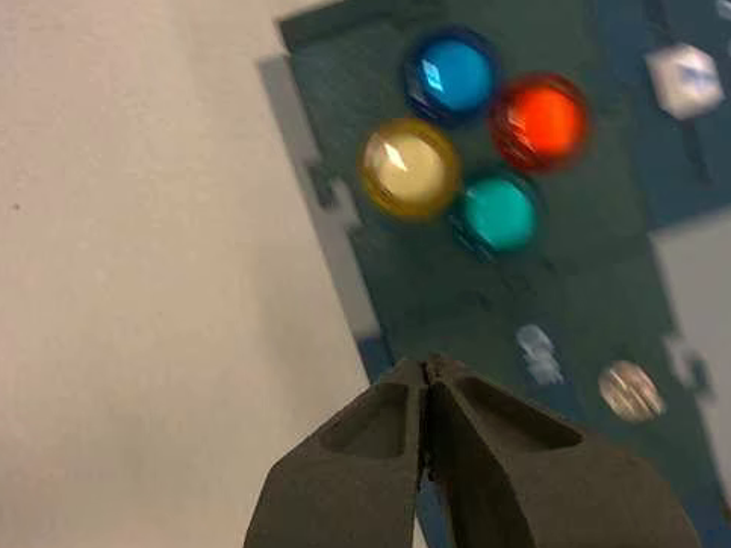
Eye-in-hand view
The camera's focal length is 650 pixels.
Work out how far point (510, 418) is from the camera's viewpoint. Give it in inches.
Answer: 4.0
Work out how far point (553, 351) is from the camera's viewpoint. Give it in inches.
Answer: 8.9
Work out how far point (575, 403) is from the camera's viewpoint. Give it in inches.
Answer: 9.0
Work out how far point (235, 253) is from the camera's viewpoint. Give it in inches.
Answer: 12.2
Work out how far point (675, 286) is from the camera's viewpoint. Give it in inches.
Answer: 8.7
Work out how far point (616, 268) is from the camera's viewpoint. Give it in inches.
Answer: 8.7
